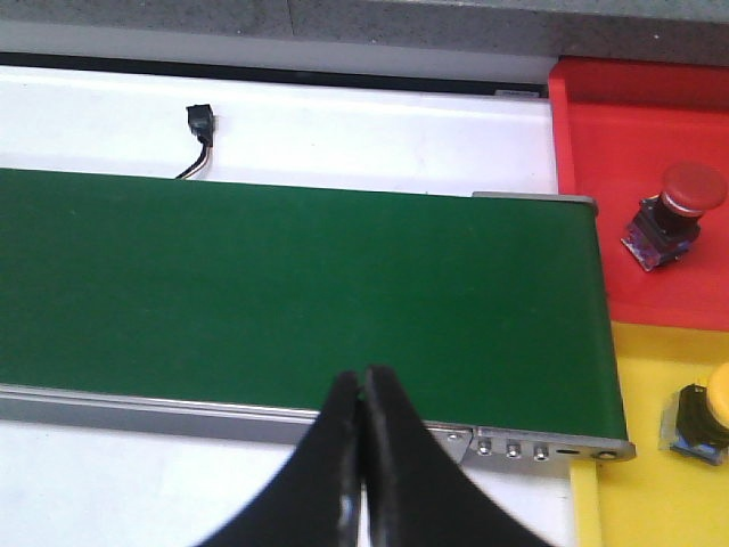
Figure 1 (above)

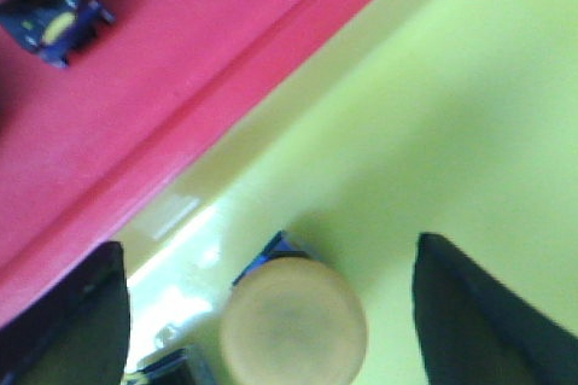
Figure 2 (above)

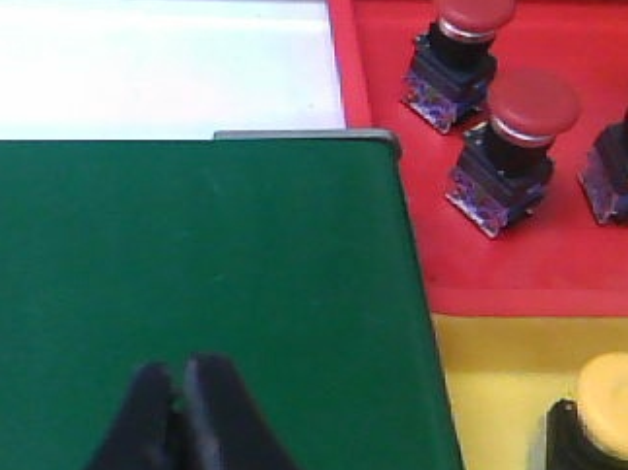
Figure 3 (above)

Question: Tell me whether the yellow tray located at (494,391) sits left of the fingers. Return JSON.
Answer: {"answer": false}

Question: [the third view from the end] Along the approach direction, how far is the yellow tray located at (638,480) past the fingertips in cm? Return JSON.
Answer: {"answer_cm": 16.8}

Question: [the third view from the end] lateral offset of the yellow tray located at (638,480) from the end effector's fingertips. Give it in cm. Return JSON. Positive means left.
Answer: {"left_cm": -15.8}

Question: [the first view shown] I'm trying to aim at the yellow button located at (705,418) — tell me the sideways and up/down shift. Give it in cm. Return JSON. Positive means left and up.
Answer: {"left_cm": -18.1, "up_cm": -11.5}

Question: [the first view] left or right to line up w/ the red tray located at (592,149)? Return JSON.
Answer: {"answer": "right"}

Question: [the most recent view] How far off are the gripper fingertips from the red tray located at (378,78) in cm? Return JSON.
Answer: {"answer_cm": 42.2}

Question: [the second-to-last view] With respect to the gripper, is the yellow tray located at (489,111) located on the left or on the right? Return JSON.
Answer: {"answer": "right"}

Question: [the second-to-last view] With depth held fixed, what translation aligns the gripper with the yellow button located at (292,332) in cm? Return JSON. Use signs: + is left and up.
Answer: {"left_cm": -0.3, "up_cm": -3.4}

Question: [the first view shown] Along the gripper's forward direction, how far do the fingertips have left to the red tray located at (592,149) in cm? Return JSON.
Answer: {"answer_cm": 37.6}

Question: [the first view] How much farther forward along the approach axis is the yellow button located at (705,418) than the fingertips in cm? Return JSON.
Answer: {"answer_cm": 15.8}

